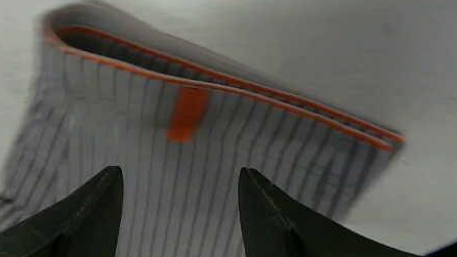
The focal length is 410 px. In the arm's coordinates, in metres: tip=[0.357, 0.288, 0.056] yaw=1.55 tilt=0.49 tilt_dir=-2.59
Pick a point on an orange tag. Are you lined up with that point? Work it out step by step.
Orange tag: pixel (185, 114)
Spot straight below the gripper: (198, 124)
Gap right in the picture ≈ -0.005 m
Gap up in the picture ≈ 0.006 m
Picture right, in the arm's axes = (cos(yaw), sin(yaw)) = (cos(1.55), sin(1.55)) = (0.021, 1.000)
Picture up, in the arm's axes = (-sin(yaw), cos(yaw)) = (-1.000, 0.021)
Move = gap right × picture right + gap up × picture up = -0.005 × (0.021, 1.000) + 0.006 × (-1.000, 0.021) = (-0.006, -0.005) m
Goal = tip + move = (0.357, 0.288) + (-0.006, -0.005) = (0.351, 0.283) m
Distance to move = √((-0.006)² + (-0.005)²) = 0.008 m
Lined up (within 0.02 m)? 0.008 < 0.02, so yes
